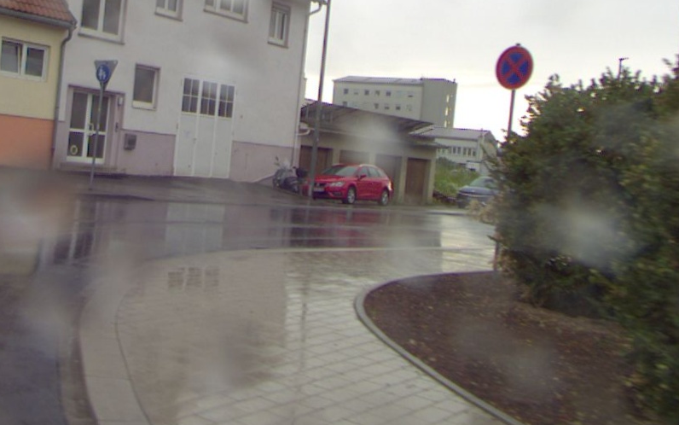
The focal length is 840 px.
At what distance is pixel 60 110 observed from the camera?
2215cm

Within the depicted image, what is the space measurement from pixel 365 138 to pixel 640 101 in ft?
92.9

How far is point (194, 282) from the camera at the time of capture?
8.93 metres

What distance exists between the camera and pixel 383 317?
8.35m

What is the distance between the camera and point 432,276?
11709 millimetres

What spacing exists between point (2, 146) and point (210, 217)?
8909 mm

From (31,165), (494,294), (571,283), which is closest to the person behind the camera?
(571,283)

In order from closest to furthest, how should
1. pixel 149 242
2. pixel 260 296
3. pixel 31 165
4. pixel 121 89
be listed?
pixel 260 296 → pixel 31 165 → pixel 121 89 → pixel 149 242

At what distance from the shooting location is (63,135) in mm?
22408

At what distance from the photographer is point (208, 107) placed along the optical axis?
27.5 meters

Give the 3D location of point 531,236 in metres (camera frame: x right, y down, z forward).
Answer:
(1.98, 0.23, 9.68)

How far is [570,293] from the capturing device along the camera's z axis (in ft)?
31.8

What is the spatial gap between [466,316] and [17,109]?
15.7 meters

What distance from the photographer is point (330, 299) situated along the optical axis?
896 centimetres

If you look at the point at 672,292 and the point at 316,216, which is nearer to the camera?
the point at 672,292

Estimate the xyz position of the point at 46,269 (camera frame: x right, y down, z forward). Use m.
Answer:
(-8.12, 1.59, 22.65)

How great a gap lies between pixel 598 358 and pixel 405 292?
9.29 ft

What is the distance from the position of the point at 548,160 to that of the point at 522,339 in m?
2.00

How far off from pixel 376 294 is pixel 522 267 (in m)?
1.75

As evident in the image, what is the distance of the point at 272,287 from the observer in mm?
9217

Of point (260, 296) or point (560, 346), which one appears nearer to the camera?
point (560, 346)

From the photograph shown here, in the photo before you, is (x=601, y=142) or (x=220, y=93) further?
(x=220, y=93)

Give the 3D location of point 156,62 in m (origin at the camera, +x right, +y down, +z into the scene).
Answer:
(-5.55, -4.41, 25.12)
